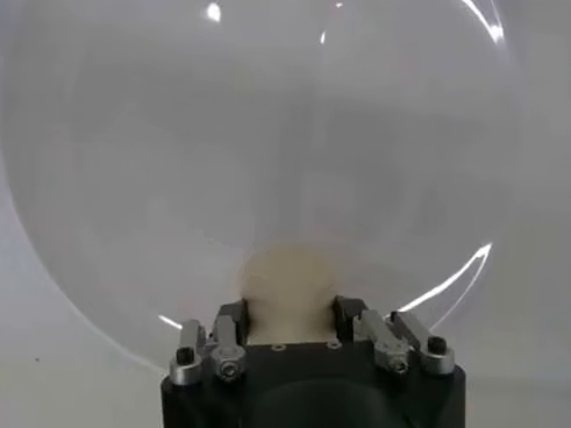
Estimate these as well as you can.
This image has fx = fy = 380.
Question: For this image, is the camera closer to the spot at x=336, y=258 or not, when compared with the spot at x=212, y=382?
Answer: nope

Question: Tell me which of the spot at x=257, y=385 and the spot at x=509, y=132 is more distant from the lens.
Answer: I think the spot at x=509, y=132.

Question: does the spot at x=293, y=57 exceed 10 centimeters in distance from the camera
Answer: yep

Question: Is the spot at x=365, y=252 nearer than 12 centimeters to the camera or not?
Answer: nope

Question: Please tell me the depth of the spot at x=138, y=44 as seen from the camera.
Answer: It's roughly 23.0 centimeters from the lens.

